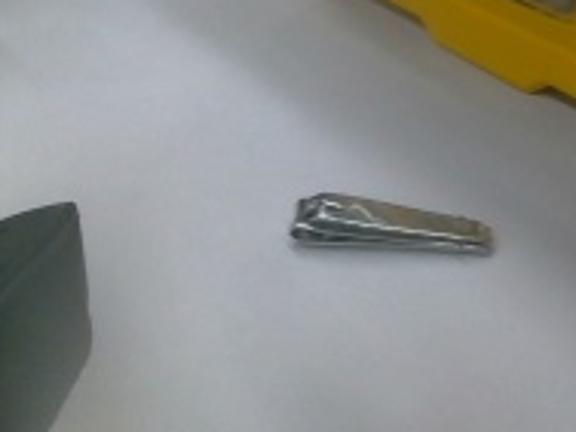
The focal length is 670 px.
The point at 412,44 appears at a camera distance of 0.270 meters.
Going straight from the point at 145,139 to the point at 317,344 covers 0.108 meters.
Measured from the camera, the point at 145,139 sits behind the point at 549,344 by 0.077 meters.
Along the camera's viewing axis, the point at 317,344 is 0.171 meters out.
